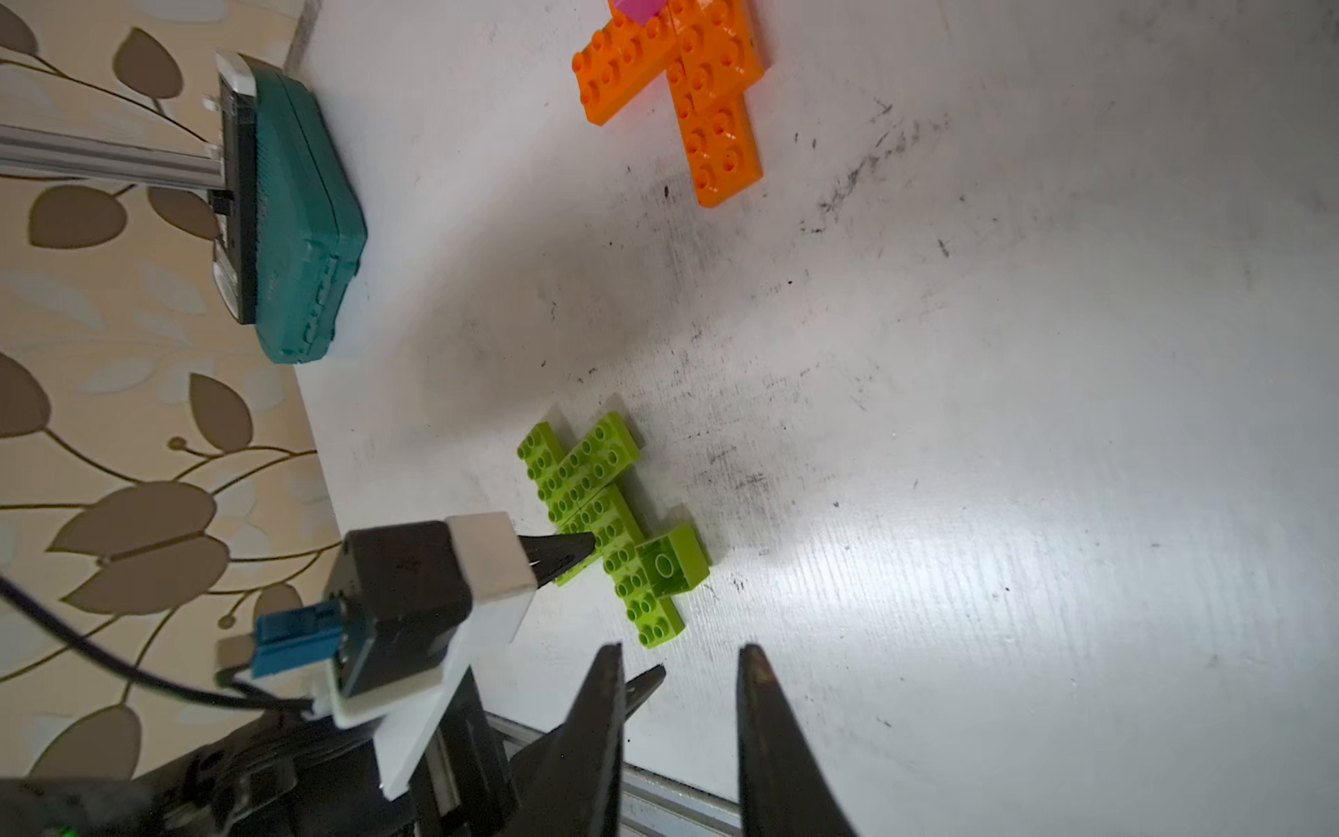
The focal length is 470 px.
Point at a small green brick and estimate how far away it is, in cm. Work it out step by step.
Location: (671, 559)
Endpoints: (643, 575), (702, 550)
Apparent size = √((702 − 643)² + (575 − 550)²) = 64 px
Real size ≈ 3.8 cm
Distance = focal length × real size ÷ apparent size = 470 × 3.8 ÷ 64 = 27.9 cm
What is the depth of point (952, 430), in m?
0.190
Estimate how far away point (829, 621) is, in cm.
23.5
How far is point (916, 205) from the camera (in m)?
0.184
